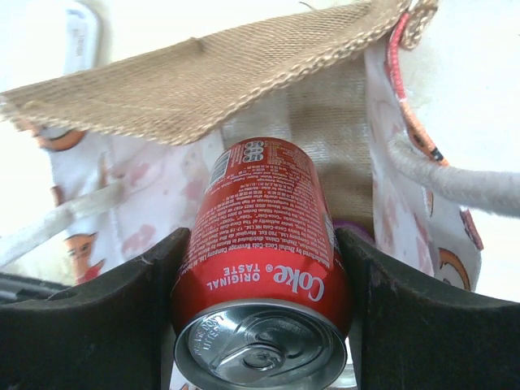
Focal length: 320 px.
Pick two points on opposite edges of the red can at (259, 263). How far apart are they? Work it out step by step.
Real size ~ 5.4 cm
Endpoints: (183, 263), (340, 263)
Size in the image = 340 - 183 = 157 px
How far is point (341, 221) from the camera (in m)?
0.269
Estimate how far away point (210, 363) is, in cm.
10.2
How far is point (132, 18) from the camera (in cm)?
23.0
